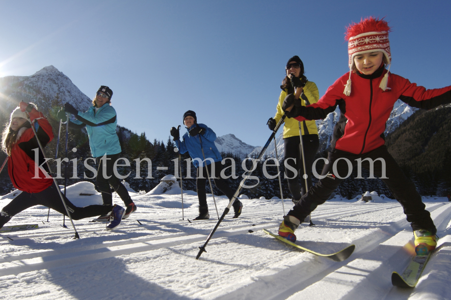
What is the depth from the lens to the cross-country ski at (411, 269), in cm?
117.5
